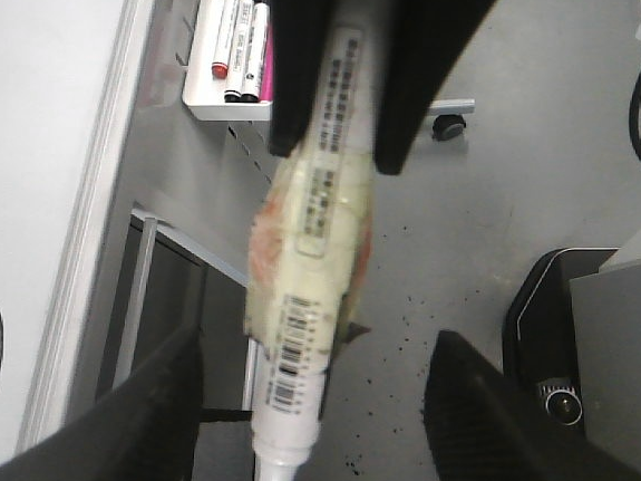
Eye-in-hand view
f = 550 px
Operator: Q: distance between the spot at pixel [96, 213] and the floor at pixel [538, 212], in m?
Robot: 0.949
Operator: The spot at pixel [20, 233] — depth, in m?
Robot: 0.273
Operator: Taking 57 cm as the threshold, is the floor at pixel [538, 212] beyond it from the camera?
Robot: Yes.
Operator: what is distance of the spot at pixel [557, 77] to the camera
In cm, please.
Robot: 115.1
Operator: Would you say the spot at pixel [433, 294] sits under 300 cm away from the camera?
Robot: Yes.
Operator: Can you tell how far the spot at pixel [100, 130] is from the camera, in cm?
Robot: 31.0
